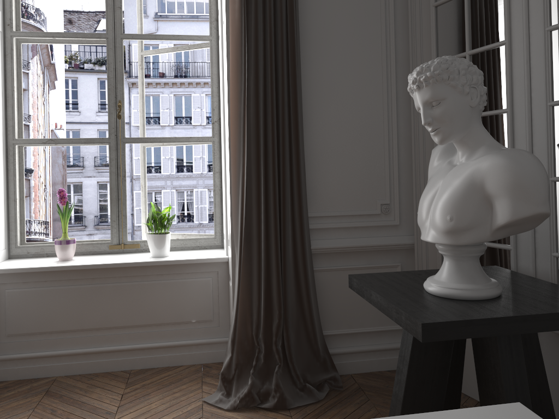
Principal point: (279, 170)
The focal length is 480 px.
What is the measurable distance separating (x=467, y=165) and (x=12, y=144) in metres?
2.91

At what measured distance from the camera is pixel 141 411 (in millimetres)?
2526

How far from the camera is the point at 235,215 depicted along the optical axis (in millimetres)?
2748

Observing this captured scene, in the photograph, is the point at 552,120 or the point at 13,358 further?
the point at 13,358

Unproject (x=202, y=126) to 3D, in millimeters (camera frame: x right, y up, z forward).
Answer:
(-1011, 570, 6316)

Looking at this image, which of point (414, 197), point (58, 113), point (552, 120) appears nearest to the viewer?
point (552, 120)

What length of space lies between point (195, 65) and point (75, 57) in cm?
148

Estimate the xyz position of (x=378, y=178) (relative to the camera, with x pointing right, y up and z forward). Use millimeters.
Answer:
(616, -48, 2999)

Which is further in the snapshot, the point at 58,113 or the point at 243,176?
the point at 58,113

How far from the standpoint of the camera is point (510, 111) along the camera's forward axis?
231 cm

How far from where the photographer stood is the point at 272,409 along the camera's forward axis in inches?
98.7

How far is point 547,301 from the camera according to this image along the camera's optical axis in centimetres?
171

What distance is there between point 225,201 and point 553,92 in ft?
6.47

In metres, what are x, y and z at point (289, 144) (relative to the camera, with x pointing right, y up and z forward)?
(0.06, 0.15, 2.82)

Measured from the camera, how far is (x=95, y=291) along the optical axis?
3.05 meters

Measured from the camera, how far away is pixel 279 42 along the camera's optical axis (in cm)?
277

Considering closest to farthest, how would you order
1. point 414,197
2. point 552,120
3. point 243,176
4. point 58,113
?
1. point 552,120
2. point 243,176
3. point 414,197
4. point 58,113

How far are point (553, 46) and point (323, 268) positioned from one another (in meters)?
1.68

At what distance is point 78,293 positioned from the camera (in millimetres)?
3034

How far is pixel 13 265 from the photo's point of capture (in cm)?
300

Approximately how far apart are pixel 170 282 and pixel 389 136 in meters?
1.68

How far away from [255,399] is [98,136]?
4468 mm

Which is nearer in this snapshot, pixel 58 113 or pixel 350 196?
pixel 350 196
